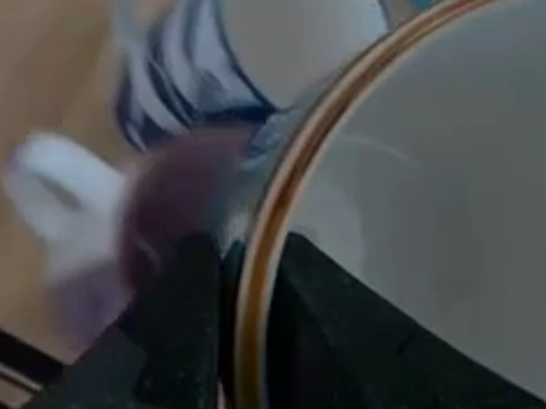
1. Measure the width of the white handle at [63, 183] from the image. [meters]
0.033 meters
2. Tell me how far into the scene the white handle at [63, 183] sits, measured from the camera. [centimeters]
24.6 centimeters
